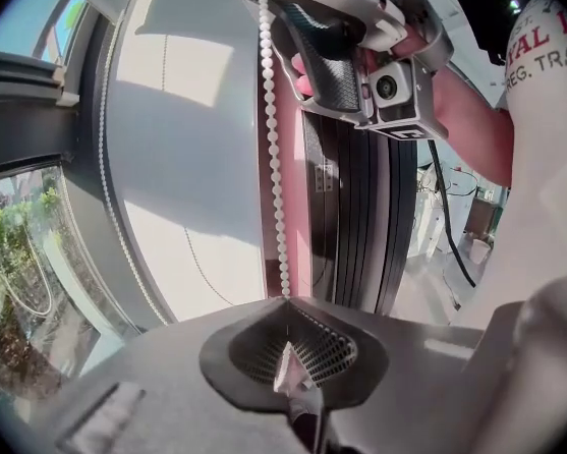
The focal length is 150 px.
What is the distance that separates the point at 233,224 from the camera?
242 mm

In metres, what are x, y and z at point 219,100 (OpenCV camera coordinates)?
(-0.087, -0.173, 0.164)

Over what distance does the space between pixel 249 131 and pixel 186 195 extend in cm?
13.4

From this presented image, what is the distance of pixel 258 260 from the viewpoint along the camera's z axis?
0.276 metres

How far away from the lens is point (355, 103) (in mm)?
104

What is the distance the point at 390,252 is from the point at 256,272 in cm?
53.3

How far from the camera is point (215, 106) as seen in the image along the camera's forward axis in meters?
0.166

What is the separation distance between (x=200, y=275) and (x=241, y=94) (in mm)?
314

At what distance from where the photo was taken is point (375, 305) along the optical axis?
0.674 m

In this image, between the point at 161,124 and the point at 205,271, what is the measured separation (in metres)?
0.258

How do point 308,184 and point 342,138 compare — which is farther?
point 342,138

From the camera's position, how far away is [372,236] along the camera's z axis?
48.4 centimetres

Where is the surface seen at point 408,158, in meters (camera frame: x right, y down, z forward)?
(0.404, -0.220, 0.388)

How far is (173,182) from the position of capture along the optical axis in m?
0.198

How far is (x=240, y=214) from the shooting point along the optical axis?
0.779 feet

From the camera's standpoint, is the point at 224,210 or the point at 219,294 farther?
the point at 219,294

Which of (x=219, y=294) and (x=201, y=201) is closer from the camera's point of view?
(x=201, y=201)

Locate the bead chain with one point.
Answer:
(274, 169)
